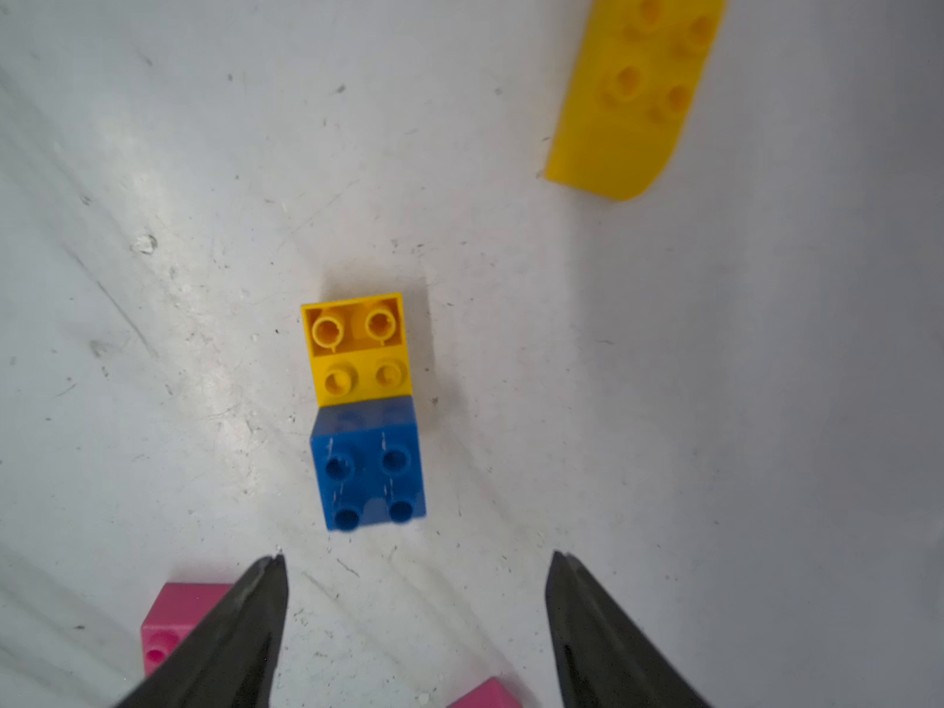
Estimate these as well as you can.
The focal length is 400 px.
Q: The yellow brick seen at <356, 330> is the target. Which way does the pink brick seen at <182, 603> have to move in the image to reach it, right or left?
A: right
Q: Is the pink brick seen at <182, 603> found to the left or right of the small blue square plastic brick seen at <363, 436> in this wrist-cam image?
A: left
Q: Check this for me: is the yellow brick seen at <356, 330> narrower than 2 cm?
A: no
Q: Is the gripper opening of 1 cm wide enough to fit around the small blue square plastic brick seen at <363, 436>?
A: no
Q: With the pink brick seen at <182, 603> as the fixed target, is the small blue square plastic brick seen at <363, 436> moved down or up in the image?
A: down
